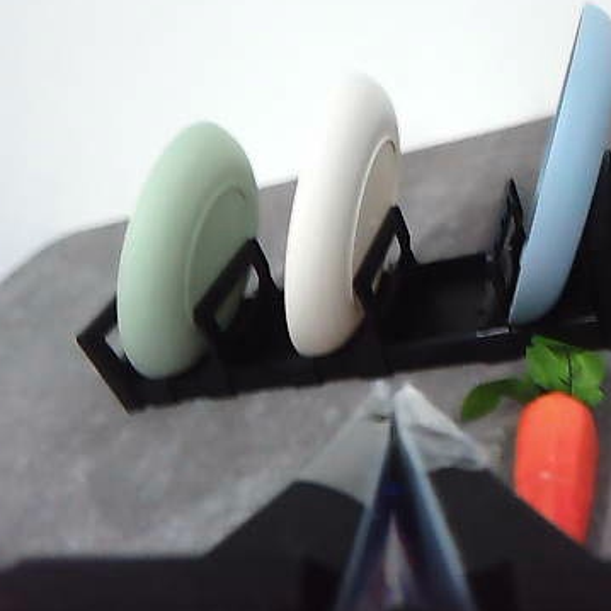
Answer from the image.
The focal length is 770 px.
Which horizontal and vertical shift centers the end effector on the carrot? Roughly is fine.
right by 0.08 m and down by 0.14 m
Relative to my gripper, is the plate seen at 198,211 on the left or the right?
left
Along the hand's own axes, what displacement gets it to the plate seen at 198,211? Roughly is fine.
left by 0.13 m, down by 0.09 m and forward by 0.39 m
